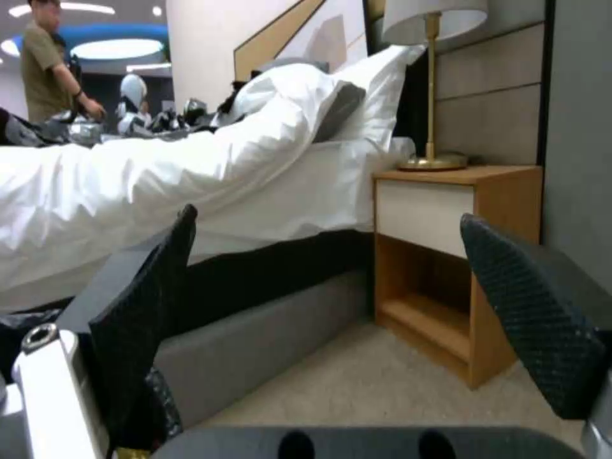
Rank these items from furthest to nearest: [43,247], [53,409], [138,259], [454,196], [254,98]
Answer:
[254,98] > [454,196] > [43,247] > [138,259] > [53,409]

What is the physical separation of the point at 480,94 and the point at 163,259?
1.114 m

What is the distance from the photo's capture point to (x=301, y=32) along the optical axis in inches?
59.65

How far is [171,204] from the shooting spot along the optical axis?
635 millimetres

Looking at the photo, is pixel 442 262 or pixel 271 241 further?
pixel 442 262

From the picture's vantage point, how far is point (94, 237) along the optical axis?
1.828 feet

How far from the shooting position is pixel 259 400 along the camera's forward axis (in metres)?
0.734

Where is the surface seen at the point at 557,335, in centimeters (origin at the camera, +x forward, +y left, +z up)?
(7.6, -6.3, -2.0)

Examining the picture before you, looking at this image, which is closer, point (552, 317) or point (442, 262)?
point (552, 317)

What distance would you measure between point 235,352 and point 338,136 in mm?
607

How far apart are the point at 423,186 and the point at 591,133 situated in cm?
44.2

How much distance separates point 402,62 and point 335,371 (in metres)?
0.799

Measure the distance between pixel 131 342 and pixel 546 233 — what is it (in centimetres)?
108.7

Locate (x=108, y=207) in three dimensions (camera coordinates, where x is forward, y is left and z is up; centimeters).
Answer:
(56.3, 36.4, 2.9)

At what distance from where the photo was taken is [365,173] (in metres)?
0.949

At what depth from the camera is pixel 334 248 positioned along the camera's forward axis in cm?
94.8

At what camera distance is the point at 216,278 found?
73.3cm

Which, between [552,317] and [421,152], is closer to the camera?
[552,317]

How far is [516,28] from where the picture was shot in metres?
0.880

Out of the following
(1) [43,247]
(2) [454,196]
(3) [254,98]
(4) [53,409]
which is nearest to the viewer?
(4) [53,409]

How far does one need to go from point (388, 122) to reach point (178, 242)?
3.371 feet

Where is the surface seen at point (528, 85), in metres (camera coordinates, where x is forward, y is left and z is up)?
(0.872, -0.638, 0.307)

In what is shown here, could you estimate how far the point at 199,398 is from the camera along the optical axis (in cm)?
69.5
